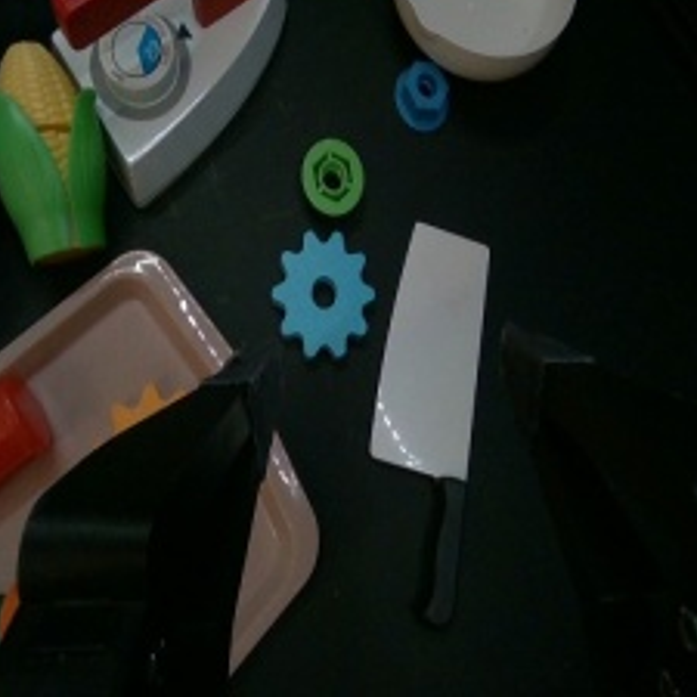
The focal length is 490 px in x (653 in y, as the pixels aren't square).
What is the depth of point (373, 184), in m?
0.279
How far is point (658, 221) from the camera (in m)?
0.309
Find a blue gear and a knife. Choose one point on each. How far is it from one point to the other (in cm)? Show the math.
Blue gear: at (329, 289), depth ~ 25.8 cm
Knife: at (438, 401), depth ~ 25.5 cm
Offset across the image ~ 7.2 cm
Depth offset = 25.8 - 25.5 = 0.3 cm
Total distance = sqrt(offset across the image**2 + depth offset**2) = sqrt(7.2**2 + 0.3**2) = 7.2 cm
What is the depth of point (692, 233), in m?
0.311
